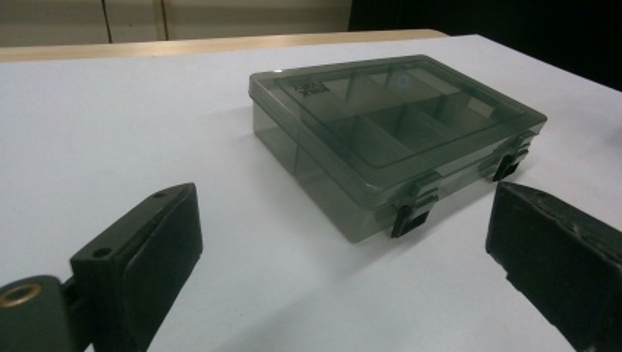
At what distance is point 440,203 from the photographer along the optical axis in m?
0.224

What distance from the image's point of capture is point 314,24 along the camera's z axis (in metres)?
1.718

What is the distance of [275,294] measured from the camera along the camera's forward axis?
0.154 metres

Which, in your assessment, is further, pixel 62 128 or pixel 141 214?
pixel 62 128

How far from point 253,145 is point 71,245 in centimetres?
12.7

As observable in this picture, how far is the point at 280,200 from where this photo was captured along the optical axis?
203 mm

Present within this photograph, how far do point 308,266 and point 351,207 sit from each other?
0.128 ft

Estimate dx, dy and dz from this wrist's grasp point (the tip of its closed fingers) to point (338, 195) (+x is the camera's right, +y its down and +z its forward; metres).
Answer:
(0.006, 0.004, 0.070)

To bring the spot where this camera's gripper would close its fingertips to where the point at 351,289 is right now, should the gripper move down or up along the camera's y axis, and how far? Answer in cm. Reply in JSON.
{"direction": "down", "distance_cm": 5.1}

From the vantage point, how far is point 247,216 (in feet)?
0.620

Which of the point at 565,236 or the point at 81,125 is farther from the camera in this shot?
the point at 81,125

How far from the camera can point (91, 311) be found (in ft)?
0.173

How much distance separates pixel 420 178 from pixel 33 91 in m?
0.294

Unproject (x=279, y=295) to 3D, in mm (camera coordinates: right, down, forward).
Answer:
(-15, 58, 154)

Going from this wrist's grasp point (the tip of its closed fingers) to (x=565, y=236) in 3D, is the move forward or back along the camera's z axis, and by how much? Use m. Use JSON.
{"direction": "back", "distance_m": 0.046}

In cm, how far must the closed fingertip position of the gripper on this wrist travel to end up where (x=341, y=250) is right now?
7.5

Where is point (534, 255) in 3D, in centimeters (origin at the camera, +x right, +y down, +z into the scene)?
(5.4, 1.9, 7.6)

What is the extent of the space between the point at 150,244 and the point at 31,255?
136 mm

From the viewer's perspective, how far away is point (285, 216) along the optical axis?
194mm

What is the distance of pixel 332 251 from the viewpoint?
179mm

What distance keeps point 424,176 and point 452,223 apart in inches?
2.24

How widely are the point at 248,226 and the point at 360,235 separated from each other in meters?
0.064

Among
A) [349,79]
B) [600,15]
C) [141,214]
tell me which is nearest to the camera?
[141,214]

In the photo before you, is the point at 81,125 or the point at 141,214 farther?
the point at 81,125

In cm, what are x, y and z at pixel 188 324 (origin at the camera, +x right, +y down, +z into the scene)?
(-5.3, 6.4, 13.7)

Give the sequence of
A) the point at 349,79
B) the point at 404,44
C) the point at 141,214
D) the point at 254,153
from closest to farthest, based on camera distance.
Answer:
the point at 141,214 < the point at 254,153 < the point at 349,79 < the point at 404,44

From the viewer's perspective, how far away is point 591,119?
0.387m
